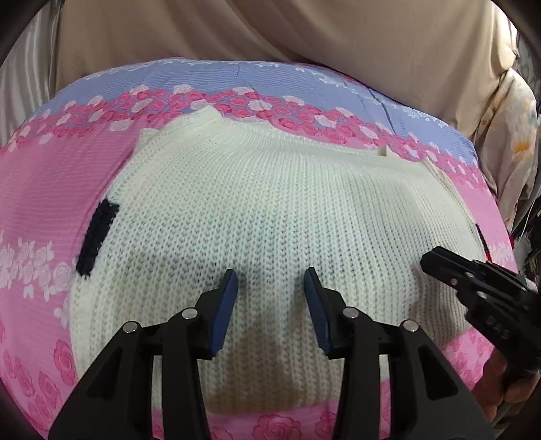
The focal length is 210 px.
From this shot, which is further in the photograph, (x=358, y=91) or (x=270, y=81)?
(x=358, y=91)

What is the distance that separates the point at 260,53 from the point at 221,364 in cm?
64.4

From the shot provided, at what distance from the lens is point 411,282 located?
0.13 m

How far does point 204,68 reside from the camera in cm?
32.2

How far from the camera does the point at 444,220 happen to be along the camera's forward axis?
176 millimetres

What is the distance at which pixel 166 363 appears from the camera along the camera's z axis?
49mm

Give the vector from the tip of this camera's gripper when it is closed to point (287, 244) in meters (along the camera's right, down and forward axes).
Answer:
(0.012, -0.021, 0.000)

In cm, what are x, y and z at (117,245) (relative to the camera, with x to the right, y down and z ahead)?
(-9.0, 1.3, 10.0)

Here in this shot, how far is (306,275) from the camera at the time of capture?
0.11 m

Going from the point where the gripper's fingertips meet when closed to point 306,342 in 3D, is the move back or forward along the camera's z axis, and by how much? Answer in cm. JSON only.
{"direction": "back", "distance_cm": 2.9}

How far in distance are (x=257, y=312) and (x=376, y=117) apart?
452 millimetres

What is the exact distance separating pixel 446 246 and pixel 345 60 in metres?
0.53

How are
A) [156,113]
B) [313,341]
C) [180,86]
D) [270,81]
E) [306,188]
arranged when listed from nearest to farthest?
[313,341] → [306,188] → [156,113] → [180,86] → [270,81]

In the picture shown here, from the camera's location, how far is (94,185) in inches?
6.30

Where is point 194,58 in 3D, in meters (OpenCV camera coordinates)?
(-0.212, -0.467, 0.429)

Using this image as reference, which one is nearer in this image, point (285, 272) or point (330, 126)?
point (285, 272)

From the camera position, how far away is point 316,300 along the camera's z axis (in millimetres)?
93

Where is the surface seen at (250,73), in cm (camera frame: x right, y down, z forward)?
(-3.7, -29.8, 33.8)

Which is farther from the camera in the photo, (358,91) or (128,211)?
(358,91)

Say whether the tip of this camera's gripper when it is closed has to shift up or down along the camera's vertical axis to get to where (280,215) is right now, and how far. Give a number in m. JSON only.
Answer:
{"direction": "up", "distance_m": 0.040}

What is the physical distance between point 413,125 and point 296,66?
13.11 inches

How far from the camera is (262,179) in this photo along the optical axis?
0.16 meters

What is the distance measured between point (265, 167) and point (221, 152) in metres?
0.04

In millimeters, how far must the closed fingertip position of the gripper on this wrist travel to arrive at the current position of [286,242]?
25

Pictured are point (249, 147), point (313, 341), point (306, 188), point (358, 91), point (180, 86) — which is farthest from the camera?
point (358, 91)

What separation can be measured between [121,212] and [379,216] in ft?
0.64

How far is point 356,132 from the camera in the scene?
30.6cm
